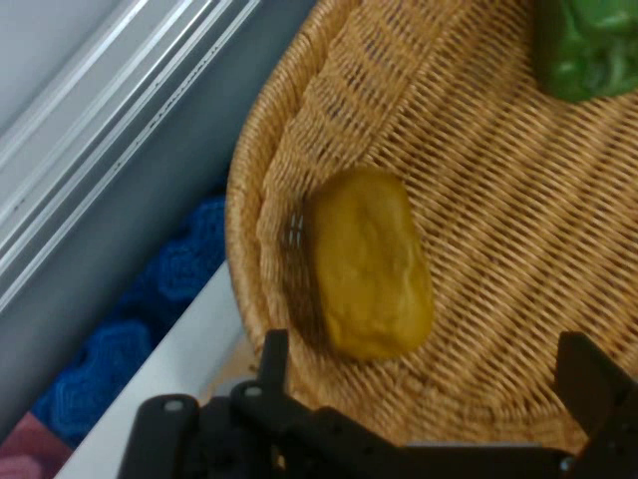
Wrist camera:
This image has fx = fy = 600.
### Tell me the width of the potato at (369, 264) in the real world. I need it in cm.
5.1 cm.

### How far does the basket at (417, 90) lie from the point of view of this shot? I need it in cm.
34.5 cm.

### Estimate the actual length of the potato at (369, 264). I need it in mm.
91 mm.

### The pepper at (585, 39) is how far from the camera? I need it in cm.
29.2 cm.

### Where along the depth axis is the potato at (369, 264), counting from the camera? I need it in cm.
27.7 cm.

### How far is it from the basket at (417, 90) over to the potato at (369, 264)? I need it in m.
0.122 m.

